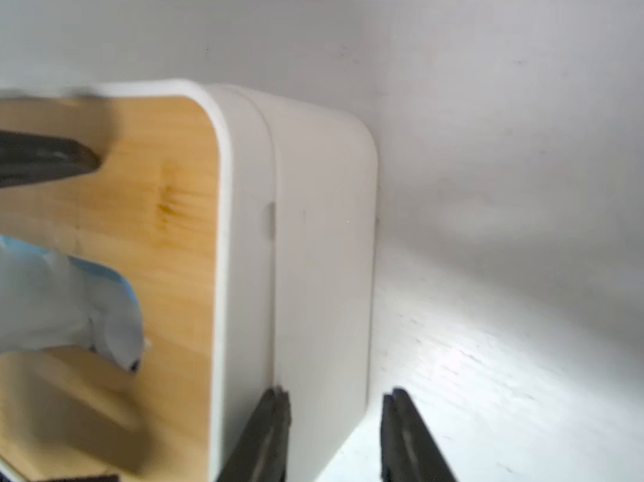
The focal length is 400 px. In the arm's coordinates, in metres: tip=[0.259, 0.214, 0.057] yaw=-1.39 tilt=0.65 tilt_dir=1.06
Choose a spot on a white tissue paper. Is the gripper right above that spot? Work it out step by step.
White tissue paper: pixel (26, 298)
Spot straight below the gripper: (408, 325)
Gap right in the picture ≈ -0.097 m
Gap up in the picture ≈ 0.015 m
Picture right, in the arm's axes = (cos(yaw), sin(yaw)) = (cos(-1.39), sin(-1.39)) = (0.180, -0.984)
Picture up, in the arm's axes = (-sin(yaw), cos(yaw)) = (0.984, 0.180)
Move = gap right * picture right + gap up * picture up = -0.097 * (0.180, -0.984) + 0.015 * (0.984, 0.180) = (-0.003, 0.098) m
Target = tip + move = (0.259, 0.214) + (-0.003, 0.098) = (0.256, 0.312) m
Length of the move = sqrt((-0.003)^2 + 0.098^2) = 0.098 m
Lined up (within 0.02 m)? 0.098 >= 0.02, so no
